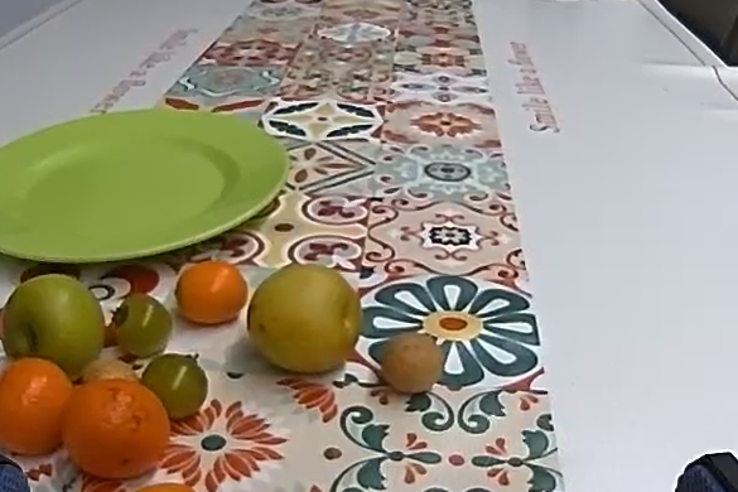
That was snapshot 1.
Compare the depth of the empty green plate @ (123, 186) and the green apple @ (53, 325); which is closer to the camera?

the green apple

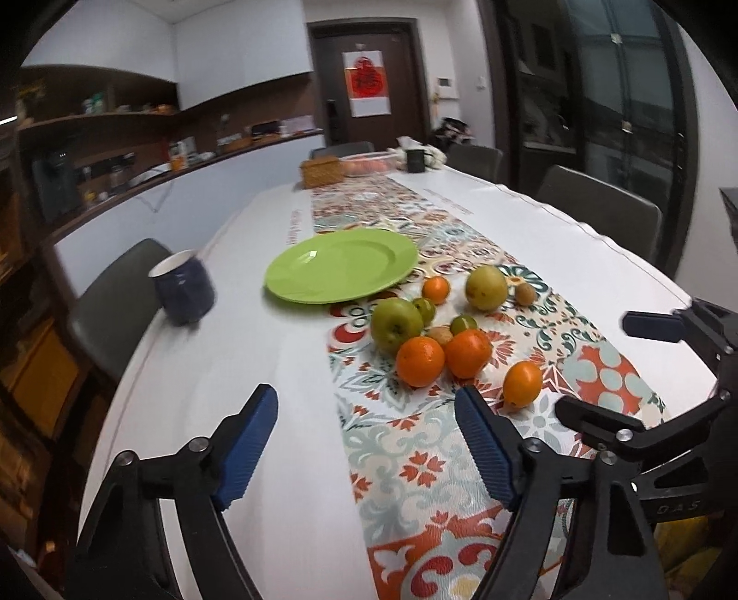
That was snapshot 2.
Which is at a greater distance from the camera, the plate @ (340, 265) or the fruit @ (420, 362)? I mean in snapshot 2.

the plate

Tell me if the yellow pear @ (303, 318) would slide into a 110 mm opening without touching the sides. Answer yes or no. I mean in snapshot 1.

yes

